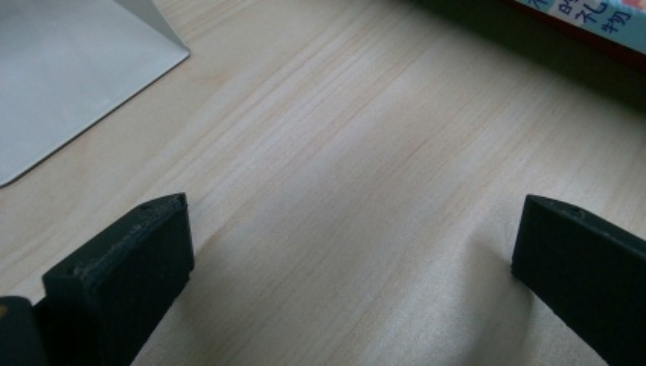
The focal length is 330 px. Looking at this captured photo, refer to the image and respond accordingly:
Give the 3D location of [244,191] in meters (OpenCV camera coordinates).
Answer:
(-0.025, 0.003, 0.107)

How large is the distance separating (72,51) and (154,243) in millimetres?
117

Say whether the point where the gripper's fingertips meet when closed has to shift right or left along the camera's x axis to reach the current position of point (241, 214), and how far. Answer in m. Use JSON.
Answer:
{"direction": "left", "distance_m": 0.035}

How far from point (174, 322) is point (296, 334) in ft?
0.110

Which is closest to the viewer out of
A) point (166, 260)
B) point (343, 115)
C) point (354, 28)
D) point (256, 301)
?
point (166, 260)

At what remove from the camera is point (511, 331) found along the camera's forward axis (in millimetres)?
88

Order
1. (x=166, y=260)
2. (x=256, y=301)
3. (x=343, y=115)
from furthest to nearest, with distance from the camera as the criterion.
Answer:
(x=343, y=115) → (x=256, y=301) → (x=166, y=260)

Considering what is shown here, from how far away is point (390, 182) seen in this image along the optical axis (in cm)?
10.9

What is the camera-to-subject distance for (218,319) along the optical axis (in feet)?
0.296

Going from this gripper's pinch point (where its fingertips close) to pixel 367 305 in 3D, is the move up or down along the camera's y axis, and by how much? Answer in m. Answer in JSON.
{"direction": "down", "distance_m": 0.027}

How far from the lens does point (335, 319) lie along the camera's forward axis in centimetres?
9.0

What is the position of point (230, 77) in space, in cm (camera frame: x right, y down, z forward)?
(-3.6, -4.2, 13.0)

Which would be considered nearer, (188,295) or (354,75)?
(188,295)

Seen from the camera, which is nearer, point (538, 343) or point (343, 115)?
point (538, 343)

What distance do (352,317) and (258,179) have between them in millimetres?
52

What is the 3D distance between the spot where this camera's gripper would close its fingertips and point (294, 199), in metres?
0.020

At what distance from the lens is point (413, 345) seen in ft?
0.286

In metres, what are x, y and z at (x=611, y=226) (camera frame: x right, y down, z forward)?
(0.058, 0.009, 0.066)

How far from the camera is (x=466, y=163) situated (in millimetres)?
112

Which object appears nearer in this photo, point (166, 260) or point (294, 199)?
point (166, 260)

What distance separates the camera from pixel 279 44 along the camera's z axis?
138mm

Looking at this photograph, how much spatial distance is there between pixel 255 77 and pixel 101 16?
7.9 centimetres

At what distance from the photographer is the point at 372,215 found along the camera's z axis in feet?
0.340

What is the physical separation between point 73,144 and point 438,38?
0.481 feet

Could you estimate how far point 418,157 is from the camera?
113 millimetres

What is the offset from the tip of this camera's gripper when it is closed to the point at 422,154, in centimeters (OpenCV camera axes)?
(2.5, -1.7, 0.0)
